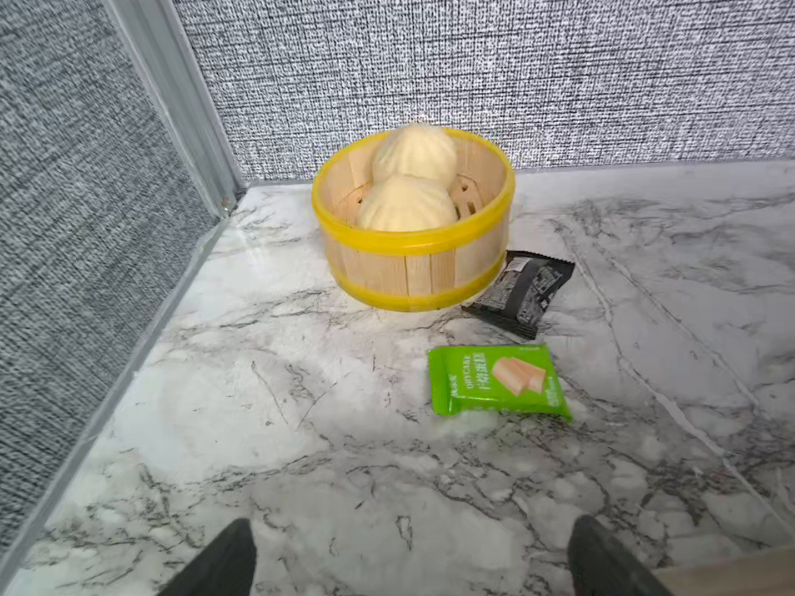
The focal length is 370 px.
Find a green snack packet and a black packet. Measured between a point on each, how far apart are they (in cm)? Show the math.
Green snack packet: at (497, 383), depth ≈ 22.3 cm
Black packet: at (522, 293), depth ≈ 25.7 cm
Offset in the image plane ≈ 5.9 cm
Depth offset = 25.7 - 22.3 = 3.4 cm
Total distance = √(offset in the image plane² + depth offset²) = √(5.9² + 3.4²) = 6.8 cm
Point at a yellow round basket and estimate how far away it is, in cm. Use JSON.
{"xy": [414, 273], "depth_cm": 25.9}
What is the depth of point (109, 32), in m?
0.32
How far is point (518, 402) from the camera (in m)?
0.21
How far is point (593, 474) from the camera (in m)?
0.20
